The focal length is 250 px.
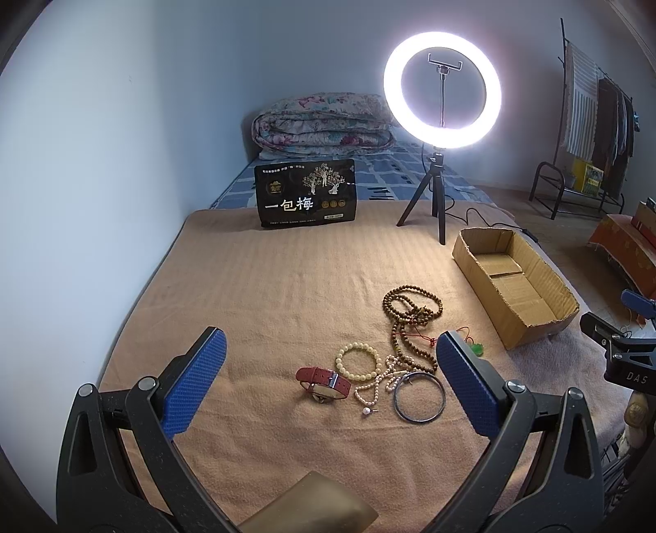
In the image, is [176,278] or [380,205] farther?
[380,205]

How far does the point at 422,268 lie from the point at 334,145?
928mm

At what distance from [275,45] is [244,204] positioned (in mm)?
1181

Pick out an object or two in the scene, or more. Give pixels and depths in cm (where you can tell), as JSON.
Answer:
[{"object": "lit ring light", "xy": [442, 90]}, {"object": "silver bangle", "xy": [418, 397]}, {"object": "white pearl strand", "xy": [373, 387]}, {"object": "red strap", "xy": [324, 383], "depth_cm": 24.6}, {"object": "brown wooden bead strand", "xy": [412, 317]}, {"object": "black snack bag", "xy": [306, 194], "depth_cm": 57.5}]

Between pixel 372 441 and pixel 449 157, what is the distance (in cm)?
195.6

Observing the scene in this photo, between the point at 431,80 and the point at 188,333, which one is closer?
the point at 188,333

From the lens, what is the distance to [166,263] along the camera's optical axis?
0.49 meters

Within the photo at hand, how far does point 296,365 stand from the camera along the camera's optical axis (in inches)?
12.41

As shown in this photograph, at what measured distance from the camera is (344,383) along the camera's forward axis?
25.8 cm

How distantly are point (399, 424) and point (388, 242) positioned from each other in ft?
1.26

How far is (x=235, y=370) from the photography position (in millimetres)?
308

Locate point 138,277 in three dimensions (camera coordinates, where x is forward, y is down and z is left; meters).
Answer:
(0.424, 0.040, 0.403)

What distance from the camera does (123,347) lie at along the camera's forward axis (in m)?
0.31

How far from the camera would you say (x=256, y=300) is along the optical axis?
1.357ft

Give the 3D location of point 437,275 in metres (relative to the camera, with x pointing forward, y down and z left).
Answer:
(0.450, 0.031, -0.206)

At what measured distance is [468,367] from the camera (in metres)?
0.08

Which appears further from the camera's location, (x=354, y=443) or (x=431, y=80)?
(x=431, y=80)

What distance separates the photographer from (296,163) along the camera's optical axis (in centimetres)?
54.3
